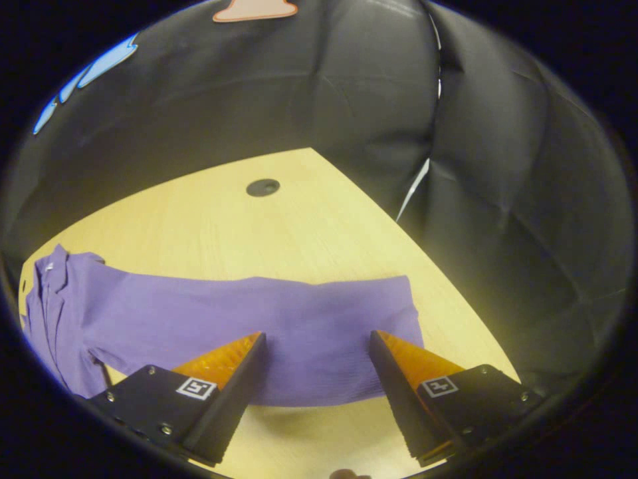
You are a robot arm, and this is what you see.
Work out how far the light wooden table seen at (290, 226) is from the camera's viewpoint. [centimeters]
25.1 centimetres
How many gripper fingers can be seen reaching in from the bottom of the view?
Two
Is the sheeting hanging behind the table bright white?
No, the sheeting behind the table is black.
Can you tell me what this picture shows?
A purple collared garment lies on a light wooden table in front of a gripper with black and orange fingers, with black sheeting hanging around the table.
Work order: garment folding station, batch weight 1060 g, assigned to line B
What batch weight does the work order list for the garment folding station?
1060 g
